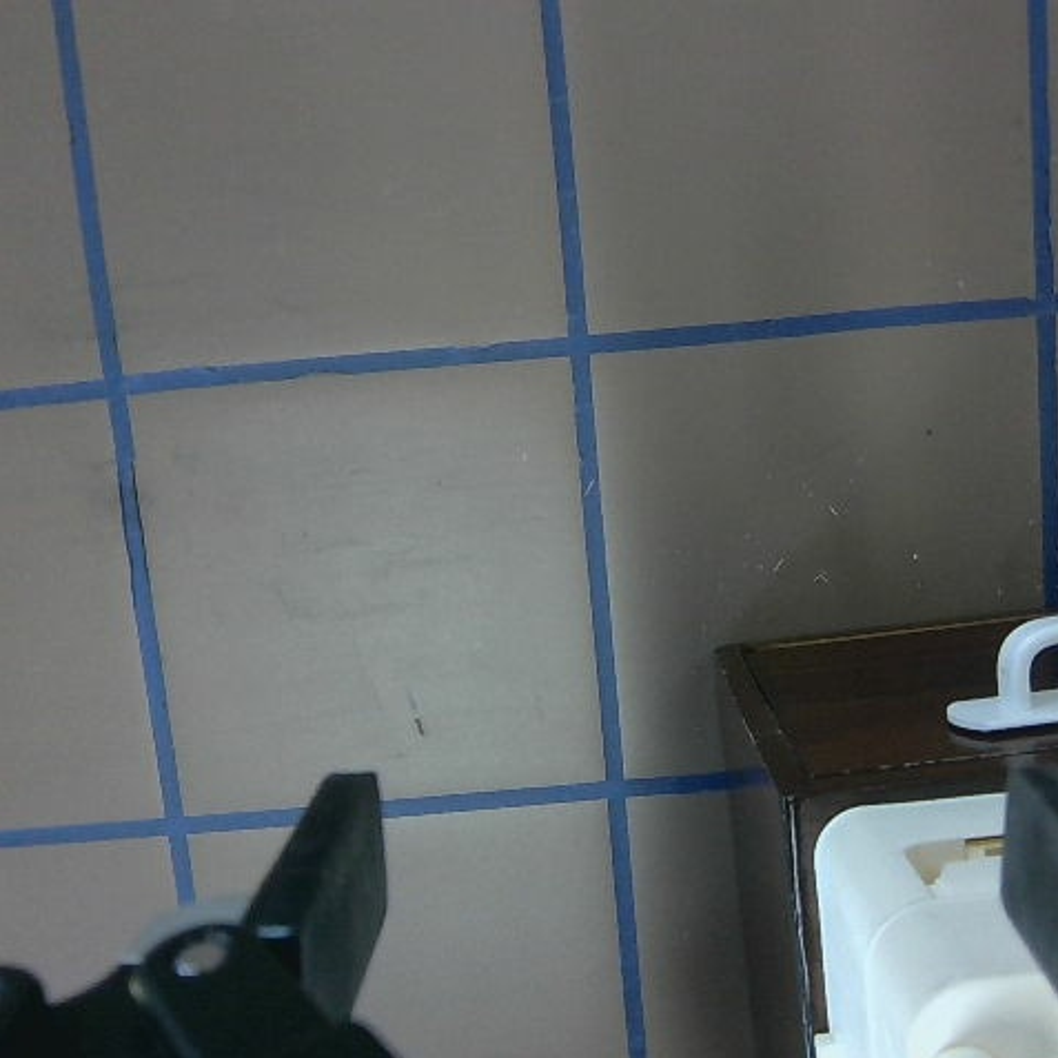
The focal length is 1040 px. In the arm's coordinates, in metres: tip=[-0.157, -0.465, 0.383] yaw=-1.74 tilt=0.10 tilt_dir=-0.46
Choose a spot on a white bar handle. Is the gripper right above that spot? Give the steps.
White bar handle: pixel (1016, 708)
Going straight down, the gripper lands at: (638, 520)
Gap right in the image ≈ 0.134 m
Gap up in the image ≈ -0.053 m
Image right, in the arm's axes = (cos(yaw), sin(yaw)) = (cos(-1.74), sin(-1.74)) = (-0.168, -0.986)
Image up, in the arm's axes = (-sin(yaw), cos(yaw)) = (0.986, -0.168)
Move = gap right * image right + gap up * image up = 0.134 * (-0.168, -0.986) + (-0.053) * (0.986, -0.168) = (-0.075, -0.123) m
Target = tip + move = (-0.157, -0.465) + (-0.075, -0.123) = (-0.232, -0.588) m
Length of the move = sqrt((-0.075)^2 + (-0.123)^2) = 0.144 m
Lined up (within 0.02 m)? 0.144 >= 0.02, so no
